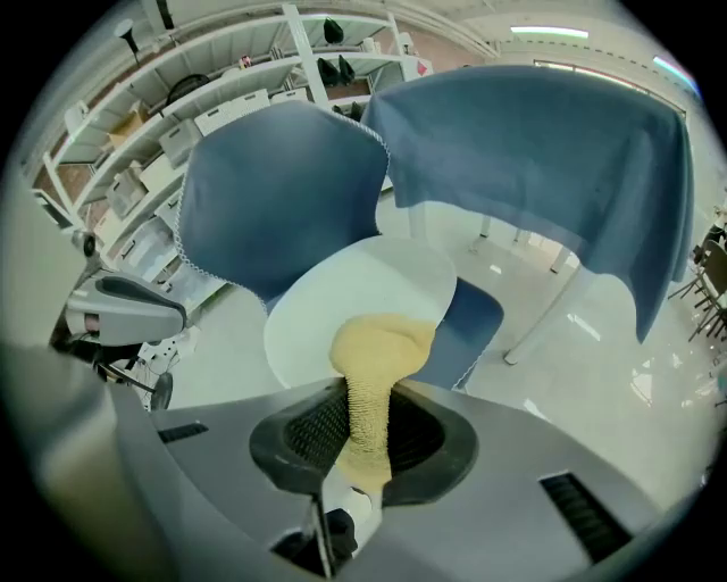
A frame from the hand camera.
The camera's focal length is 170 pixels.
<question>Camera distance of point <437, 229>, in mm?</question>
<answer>1145 mm</answer>
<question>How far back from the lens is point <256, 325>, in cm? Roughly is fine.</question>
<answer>101 cm</answer>
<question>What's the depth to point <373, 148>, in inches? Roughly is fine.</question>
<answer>12 in</answer>
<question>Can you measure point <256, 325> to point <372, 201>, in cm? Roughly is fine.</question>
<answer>106 cm</answer>
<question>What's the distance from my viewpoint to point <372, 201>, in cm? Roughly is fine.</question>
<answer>41 cm</answer>
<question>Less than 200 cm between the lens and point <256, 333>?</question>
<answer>Yes</answer>
